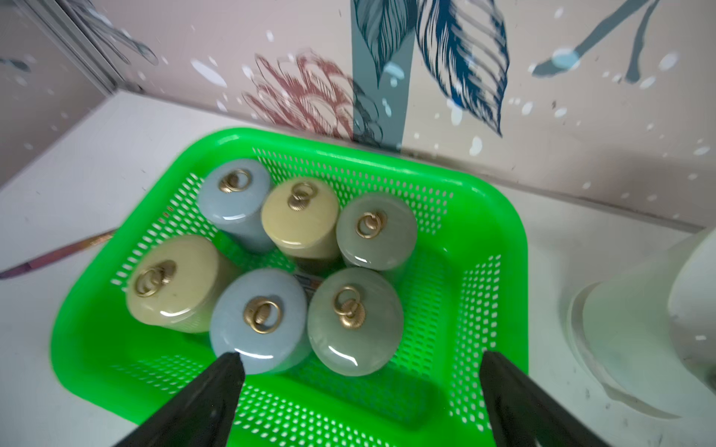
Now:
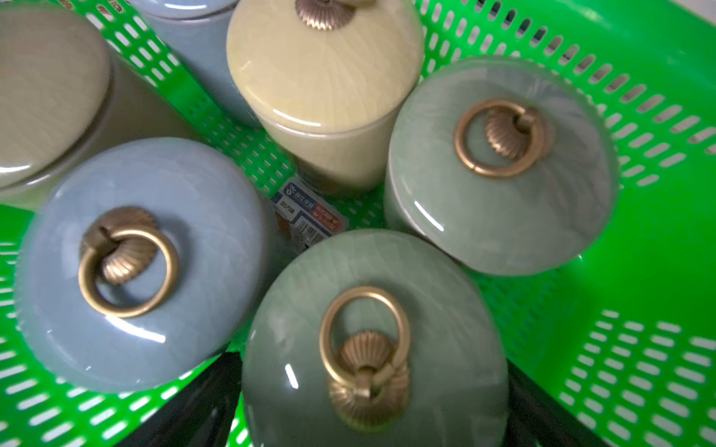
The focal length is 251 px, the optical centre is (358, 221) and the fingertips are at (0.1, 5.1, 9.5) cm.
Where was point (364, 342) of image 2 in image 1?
[347, 302]
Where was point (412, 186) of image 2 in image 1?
[350, 250]
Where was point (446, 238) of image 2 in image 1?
[367, 263]
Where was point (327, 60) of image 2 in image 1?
[304, 218]
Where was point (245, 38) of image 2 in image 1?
[269, 220]
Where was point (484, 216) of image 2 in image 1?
[375, 251]
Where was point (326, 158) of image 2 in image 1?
[313, 253]
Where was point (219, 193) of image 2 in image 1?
[282, 280]
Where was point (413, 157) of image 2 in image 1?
[347, 240]
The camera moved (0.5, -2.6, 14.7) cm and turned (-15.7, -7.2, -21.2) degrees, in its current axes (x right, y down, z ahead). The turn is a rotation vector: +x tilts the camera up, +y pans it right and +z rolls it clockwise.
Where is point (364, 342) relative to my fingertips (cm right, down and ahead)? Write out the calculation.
In image 1: (347, 302)
Lens distortion: small
Without the rotation = (347, 302) rotated by (15.7, 7.2, 21.2) degrees = (363, 229)
Parallax in y = 229 - 342 = -113 px
Pixels from centre = 229 - 221 = 8 px
Depth = (focal length * move down - pixels from centre * move ahead) / parallax = (251 * (-2.6) - 8 * 14.7) / (-113) = (-652.6 - 117.6) / (-113) = -770.2 / (-113) = 6.8 cm
Right of the camera ≈ 0.2 cm
Down from the camera ≈ 3.1 cm
Offset = (right, down, depth) - fingertips = (0.2, 3.1, 6.8) - (0.1, 5.1, 9.5) = (0.1, -2.0, -2.7) cm
If I closed now, would that point be between the fingertips? no
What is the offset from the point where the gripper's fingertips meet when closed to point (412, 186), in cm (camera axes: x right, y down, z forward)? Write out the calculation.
In image 1: (350, 250)
Lens distortion: small
Without the rotation = (350, 250) rotated by (15.7, 7.2, 21.2) degrees = (384, 183)
Parallax in x = 384 - 412 = -28 px
Pixels from centre = 384 - 358 = 26 px
Depth = (focal length * move right - pixels from centre * move ahead) / parallax = (251 * 0.5 - 26 * 14.7) / (-28) = (125.5 - 382.2) / (-28) = -256.7 / (-28) = 9.2 cm
Right of the camera = (x - centre x) * depth / focal length = (412 - 358) * 9.2 / 251 = 2.0 cm
Down from the camera = (y - centre y) * depth / focal length = (186 - 221) * 9.2 / 251 = -1.3 cm
Offset = (right, down, depth) - fingertips = (2.0, -1.3, 9.2) - (0.1, 5.1, 9.5) = (1.9, -6.4, -0.3) cm
If I closed now, would that point be between the fingertips? no
